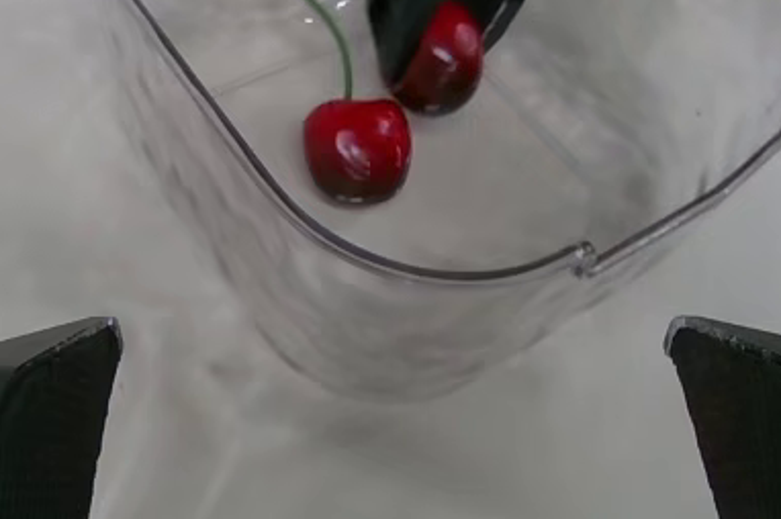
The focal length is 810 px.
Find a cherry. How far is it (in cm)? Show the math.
Pixel: (354, 139)
Opposite edges: (306, 153), (410, 149)
Apparent size = √((410 − 306)² + (153 − 149)²) = 104 px
Real size ≈ 2.9 cm
Depth = focal length × real size / apparent size = 810 × 2.9 / 104 = 22.6 cm
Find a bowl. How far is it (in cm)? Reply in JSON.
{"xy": [663, 58], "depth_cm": 28.3}
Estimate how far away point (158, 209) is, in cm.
22.2
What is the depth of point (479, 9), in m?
0.246
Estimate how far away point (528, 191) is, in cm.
24.3
